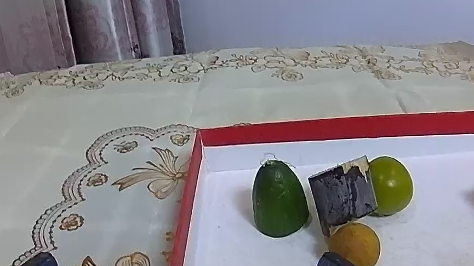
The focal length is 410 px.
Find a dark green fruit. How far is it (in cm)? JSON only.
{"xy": [279, 199], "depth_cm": 22.4}
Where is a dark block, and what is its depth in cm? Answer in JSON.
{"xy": [343, 198], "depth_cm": 20.3}
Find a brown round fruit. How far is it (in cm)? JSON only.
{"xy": [356, 243], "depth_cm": 18.9}
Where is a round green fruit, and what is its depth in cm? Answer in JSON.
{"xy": [392, 184], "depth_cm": 21.9}
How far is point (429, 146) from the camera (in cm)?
27.7
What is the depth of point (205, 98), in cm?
42.8
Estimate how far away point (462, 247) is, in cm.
19.8
